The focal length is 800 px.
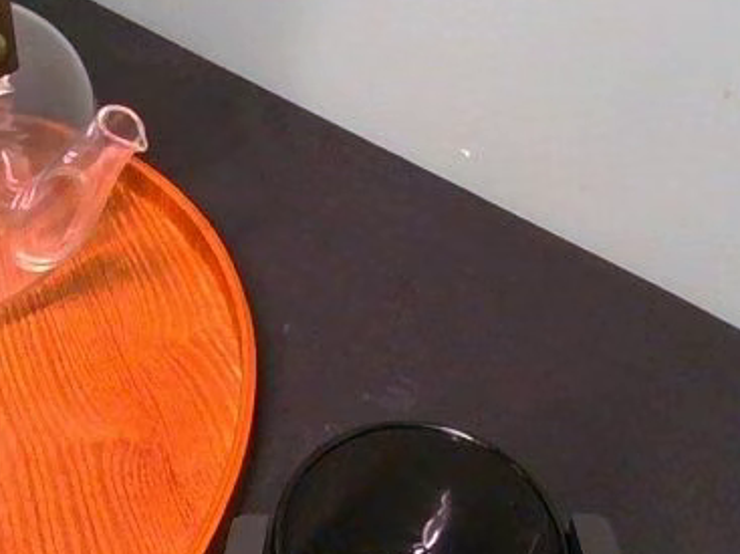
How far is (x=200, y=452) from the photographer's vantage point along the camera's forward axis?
246 millimetres

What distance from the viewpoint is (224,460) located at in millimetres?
243

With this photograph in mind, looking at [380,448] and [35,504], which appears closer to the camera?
[380,448]

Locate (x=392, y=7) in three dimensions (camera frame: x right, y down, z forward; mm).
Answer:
(11, -130, 385)

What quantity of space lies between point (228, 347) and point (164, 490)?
0.206ft

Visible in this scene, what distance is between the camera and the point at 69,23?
0.491m

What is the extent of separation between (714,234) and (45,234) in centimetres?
26.4

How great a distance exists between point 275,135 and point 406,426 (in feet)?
0.836

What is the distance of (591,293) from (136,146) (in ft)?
0.662

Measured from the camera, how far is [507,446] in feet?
0.882

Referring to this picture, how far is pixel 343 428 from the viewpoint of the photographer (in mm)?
266

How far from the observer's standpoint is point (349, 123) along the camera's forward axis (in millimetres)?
434

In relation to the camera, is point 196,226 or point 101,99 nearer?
point 196,226

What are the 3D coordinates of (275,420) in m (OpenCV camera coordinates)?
(-0.032, 0.048, 0.265)

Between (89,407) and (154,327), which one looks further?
(154,327)

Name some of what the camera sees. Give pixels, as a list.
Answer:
- glass (418, 512)

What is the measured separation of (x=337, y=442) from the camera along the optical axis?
18.4 cm

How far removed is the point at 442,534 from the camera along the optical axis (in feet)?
0.662
